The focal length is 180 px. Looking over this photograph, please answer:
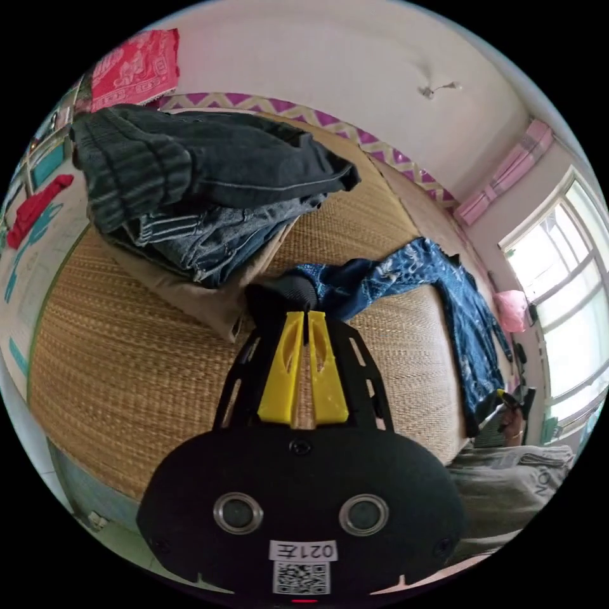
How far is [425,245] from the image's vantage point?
1.856ft
